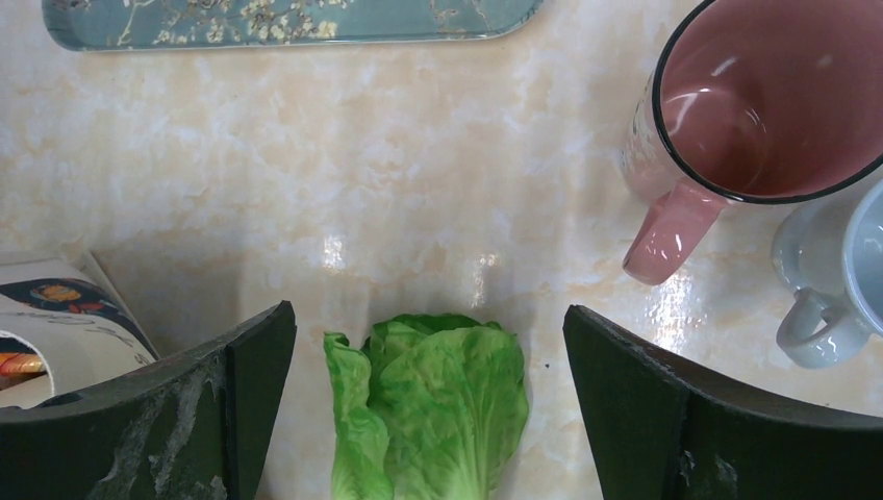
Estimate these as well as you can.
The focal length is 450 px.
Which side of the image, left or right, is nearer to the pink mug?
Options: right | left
right
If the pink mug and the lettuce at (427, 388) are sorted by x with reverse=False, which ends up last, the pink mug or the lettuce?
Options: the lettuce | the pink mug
the pink mug
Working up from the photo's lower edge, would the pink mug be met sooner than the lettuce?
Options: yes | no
no
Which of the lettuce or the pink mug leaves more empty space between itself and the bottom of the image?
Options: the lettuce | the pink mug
the pink mug
